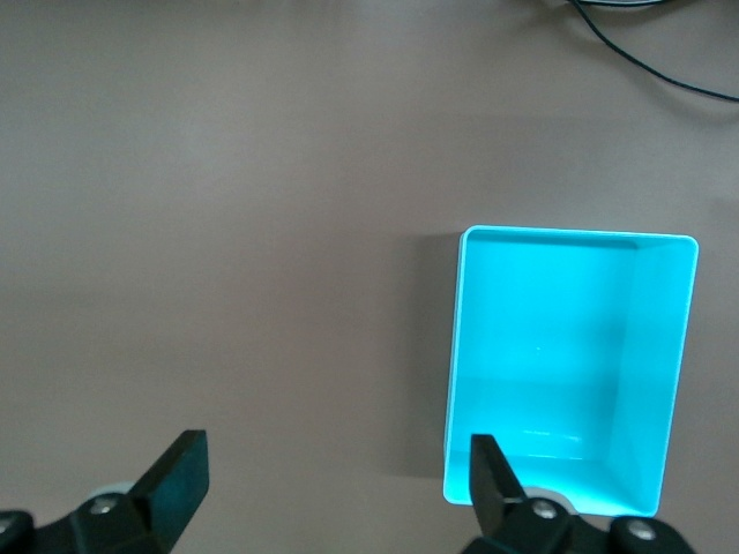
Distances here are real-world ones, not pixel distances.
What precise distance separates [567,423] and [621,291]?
189mm

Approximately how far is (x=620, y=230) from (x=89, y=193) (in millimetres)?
689

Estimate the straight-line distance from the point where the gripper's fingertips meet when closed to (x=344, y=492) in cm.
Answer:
52.5

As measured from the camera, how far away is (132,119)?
571 millimetres

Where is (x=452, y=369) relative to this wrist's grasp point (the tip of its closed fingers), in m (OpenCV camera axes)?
(0.108, 0.052, 0.382)

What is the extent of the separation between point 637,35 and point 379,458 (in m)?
0.625

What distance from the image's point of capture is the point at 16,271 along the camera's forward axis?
60.9 centimetres

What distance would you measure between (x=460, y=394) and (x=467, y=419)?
38 mm

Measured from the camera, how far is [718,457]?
0.589m

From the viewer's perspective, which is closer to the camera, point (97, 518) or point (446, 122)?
point (97, 518)

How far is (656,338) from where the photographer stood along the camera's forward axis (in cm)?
51.7

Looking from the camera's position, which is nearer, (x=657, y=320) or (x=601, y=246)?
(x=657, y=320)

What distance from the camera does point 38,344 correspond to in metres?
0.623

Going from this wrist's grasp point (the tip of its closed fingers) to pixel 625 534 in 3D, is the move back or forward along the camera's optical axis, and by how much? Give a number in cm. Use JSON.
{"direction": "back", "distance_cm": 7.0}

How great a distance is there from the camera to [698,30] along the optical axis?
0.517 m

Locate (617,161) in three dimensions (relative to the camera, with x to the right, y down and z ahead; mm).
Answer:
(301, -145, 544)

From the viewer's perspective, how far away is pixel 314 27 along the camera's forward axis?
542 mm

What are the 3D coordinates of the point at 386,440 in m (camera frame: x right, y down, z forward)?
(0.019, 0.222, 0.614)

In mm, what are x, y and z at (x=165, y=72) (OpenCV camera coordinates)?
(-261, -262, 560)

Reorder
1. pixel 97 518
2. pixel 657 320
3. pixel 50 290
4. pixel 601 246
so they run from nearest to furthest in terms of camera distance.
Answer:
pixel 97 518 < pixel 657 320 < pixel 601 246 < pixel 50 290

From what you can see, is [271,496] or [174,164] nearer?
[174,164]

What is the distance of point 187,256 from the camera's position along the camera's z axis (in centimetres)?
59.3

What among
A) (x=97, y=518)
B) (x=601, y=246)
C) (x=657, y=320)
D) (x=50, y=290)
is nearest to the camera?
(x=97, y=518)

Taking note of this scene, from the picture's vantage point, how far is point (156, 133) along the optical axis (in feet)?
1.875

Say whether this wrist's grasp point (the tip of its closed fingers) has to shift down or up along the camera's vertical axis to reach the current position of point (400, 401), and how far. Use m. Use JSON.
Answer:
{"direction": "down", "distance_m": 0.106}

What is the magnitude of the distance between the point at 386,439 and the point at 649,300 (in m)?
0.378

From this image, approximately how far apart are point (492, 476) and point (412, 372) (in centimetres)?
48.4
